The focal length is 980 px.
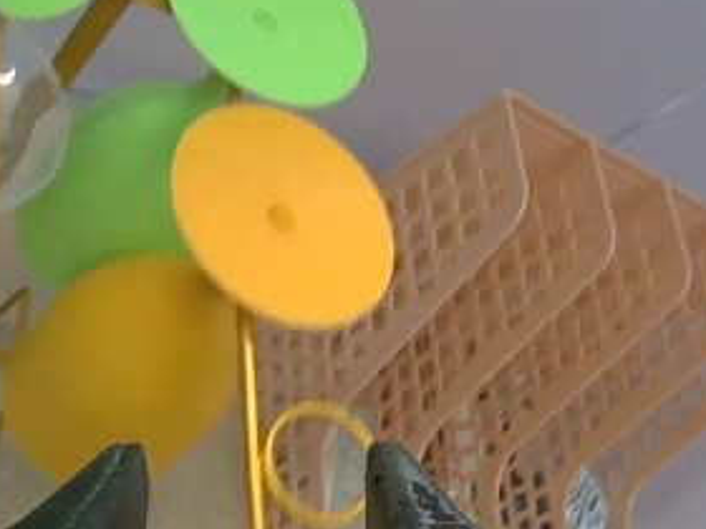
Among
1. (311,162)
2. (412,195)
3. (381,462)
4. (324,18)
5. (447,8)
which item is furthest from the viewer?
(447,8)

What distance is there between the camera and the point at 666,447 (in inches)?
30.92

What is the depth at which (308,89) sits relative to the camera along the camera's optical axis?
0.324m

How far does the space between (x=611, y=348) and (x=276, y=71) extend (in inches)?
16.14

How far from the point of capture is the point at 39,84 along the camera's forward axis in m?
0.261

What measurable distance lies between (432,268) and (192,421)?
0.833 ft

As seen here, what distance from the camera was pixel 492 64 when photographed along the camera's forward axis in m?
0.827

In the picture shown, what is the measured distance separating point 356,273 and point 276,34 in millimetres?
91

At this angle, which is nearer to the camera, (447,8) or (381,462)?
(381,462)

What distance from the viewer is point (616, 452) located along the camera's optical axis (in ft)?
2.676

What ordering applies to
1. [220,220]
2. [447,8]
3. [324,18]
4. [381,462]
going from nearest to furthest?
[381,462] → [220,220] → [324,18] → [447,8]

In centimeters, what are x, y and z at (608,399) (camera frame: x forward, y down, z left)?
(75.0, 10.3, -19.4)

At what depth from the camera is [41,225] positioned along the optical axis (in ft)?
1.308

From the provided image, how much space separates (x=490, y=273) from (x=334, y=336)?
0.112 m

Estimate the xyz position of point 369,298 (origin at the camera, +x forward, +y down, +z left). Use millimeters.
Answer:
(291, 10, -5)

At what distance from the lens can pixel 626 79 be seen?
88.9 cm

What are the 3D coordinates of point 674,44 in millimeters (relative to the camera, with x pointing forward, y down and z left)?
(854, -188, -274)

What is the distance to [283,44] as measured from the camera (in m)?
0.329

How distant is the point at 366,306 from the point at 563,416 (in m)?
0.524

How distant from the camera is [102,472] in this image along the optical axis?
4.88 inches

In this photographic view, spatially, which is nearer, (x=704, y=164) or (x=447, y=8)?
(x=447, y=8)

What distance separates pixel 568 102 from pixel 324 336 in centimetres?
38.7
